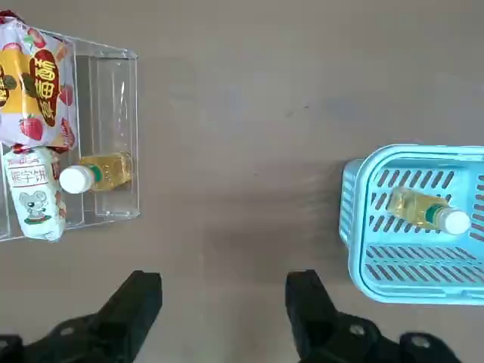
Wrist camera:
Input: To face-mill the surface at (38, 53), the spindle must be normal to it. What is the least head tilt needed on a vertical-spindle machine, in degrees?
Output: 70
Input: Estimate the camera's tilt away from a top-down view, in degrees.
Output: 8
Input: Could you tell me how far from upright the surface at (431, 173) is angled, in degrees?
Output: 89
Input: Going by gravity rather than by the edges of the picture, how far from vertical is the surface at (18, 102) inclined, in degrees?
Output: 84
